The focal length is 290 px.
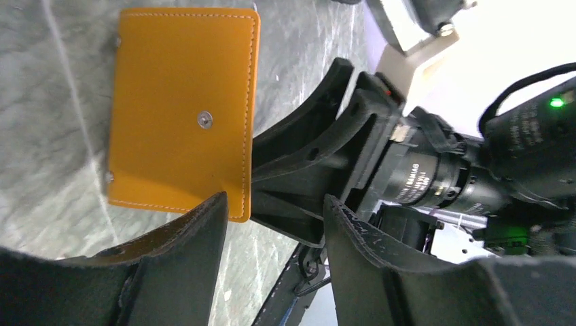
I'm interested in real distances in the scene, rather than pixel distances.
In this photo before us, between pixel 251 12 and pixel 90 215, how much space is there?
14.2 cm

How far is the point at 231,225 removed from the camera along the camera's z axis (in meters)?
0.272

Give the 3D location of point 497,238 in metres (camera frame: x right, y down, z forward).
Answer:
(0.149, 0.052, 0.205)

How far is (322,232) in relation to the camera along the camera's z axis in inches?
7.51

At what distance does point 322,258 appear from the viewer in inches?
17.26

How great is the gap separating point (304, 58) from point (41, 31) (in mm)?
245

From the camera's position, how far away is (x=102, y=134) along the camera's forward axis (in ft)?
0.532

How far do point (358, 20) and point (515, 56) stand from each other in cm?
24.5

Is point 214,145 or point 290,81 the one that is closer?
point 214,145

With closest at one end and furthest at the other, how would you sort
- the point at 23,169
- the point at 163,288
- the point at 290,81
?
the point at 163,288 → the point at 23,169 → the point at 290,81

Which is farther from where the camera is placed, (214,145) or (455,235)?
(455,235)

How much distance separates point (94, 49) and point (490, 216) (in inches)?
10.69

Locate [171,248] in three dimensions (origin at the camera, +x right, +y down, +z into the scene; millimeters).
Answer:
(-31, 23, 79)

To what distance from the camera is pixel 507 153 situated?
0.159m

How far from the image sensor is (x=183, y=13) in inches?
5.91

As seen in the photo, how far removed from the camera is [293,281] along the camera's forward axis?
1.308 feet

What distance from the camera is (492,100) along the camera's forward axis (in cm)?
50.0
